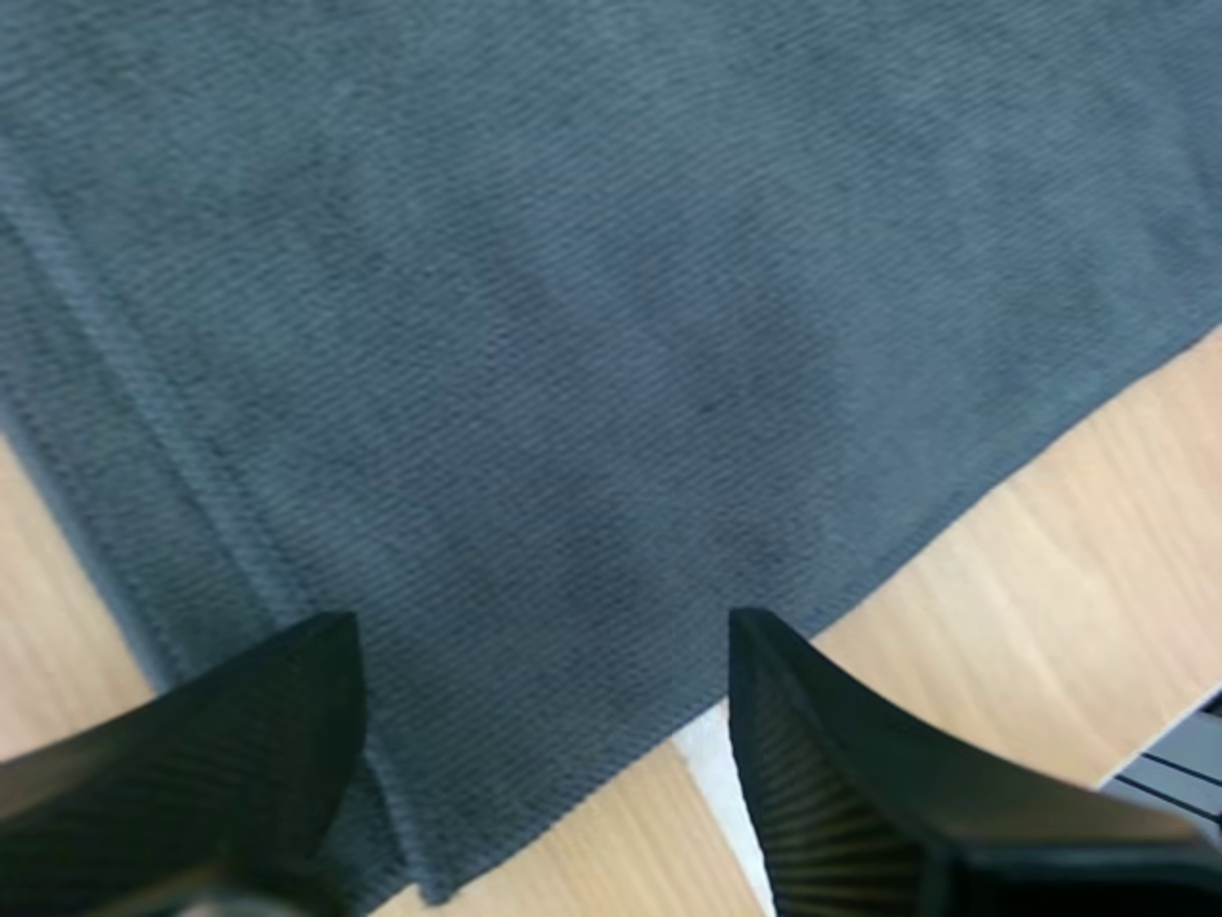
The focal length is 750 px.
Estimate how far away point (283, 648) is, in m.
0.105
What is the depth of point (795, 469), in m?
0.151
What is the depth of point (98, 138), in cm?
11.9
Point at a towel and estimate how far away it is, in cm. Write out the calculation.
Pixel: (611, 287)
Edge pixels: (25, 451), (1037, 451)
Span in the image = 1037 - 25 = 1012 px
Actual span ≈ 19.6 cm
Distance = focal length * actual span / span in the image = 750 * 19.6 / 1012 = 14.5 cm
